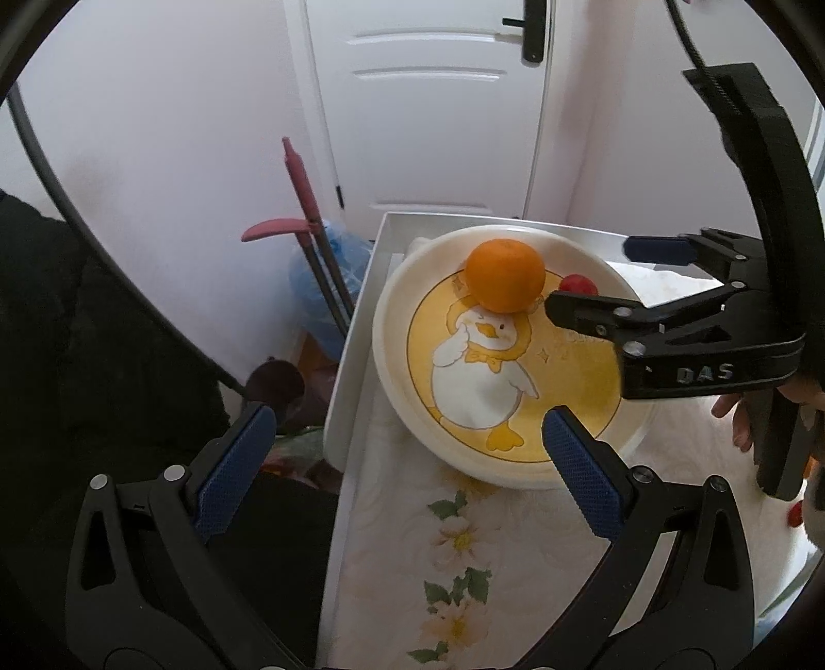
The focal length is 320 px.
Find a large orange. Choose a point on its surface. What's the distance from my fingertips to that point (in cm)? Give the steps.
Where the fingertips would meet: pixel (410, 398), depth ≈ 13.1 cm
Large orange: pixel (505, 270), depth ≈ 19.8 cm
Ahead = object depth - fingertip depth = 19.8 - 13.1 = 6.7 cm
Right of the fingertips ≈ 6.1 cm
Down from the fingertips ≈ -6.4 cm
Total distance = √(ahead² + right² + down²) = √(6.7² + 6.1² + (-6.4)²) = 11.1 cm
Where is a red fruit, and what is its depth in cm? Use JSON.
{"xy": [574, 282], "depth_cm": 20.9}
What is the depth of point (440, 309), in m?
0.229
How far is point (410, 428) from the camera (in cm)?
15.2
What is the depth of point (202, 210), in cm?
54.2
